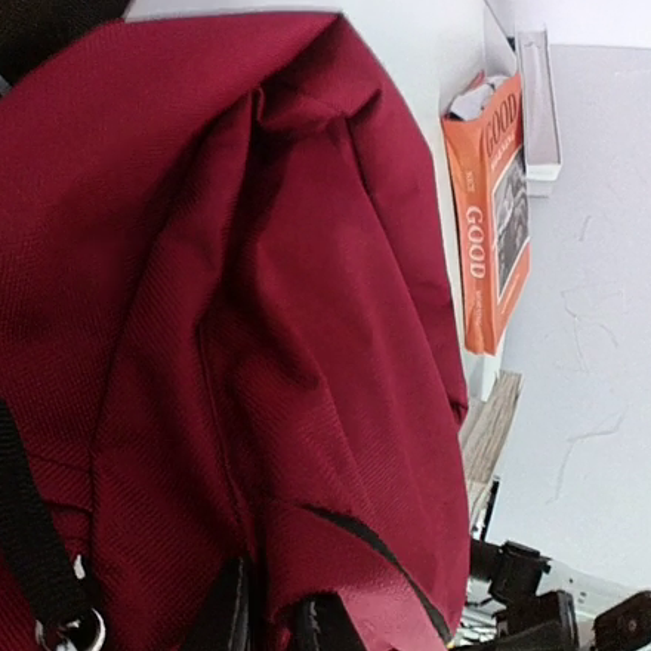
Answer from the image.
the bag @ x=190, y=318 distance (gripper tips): 0.058 m.
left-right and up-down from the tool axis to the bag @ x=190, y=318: 0.020 m left, 0.039 m up.
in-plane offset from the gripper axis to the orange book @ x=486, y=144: 0.179 m right, 0.052 m up.
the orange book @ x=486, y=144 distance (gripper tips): 0.405 m.
